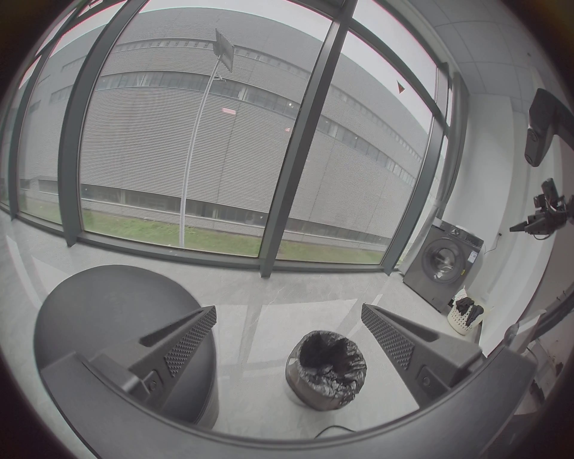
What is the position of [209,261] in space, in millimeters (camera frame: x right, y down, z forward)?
(-497, 198, 930)

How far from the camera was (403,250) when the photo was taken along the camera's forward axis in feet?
4.620

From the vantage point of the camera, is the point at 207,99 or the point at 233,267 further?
the point at 233,267

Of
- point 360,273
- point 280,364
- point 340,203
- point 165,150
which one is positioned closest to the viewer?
point 280,364

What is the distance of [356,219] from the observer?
1200 millimetres

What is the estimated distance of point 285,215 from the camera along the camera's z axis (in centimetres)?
86.7

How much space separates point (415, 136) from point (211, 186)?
1753 millimetres

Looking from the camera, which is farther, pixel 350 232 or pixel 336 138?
pixel 350 232

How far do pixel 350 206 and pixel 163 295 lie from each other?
3.908ft

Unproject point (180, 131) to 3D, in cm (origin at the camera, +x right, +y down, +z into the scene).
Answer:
(-53.6, -49.8, 60.0)

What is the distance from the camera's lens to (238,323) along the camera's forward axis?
63.9 cm

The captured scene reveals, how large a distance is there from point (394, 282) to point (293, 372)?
155.6 cm

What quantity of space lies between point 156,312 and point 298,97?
1051 millimetres

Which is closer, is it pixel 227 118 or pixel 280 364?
pixel 280 364

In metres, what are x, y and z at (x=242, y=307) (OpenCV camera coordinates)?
(-0.226, 0.399, 0.733)

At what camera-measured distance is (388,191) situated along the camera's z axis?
118.7 centimetres

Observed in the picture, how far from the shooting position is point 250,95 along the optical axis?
62.9cm

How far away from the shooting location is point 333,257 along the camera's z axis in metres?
1.317

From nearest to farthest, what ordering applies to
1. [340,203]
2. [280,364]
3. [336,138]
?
[280,364] → [336,138] → [340,203]

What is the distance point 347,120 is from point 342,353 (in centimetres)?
123.4

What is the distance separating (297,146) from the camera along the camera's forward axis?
0.720 metres

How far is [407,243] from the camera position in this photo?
1.383 metres

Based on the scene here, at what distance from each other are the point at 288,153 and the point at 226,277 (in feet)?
2.682
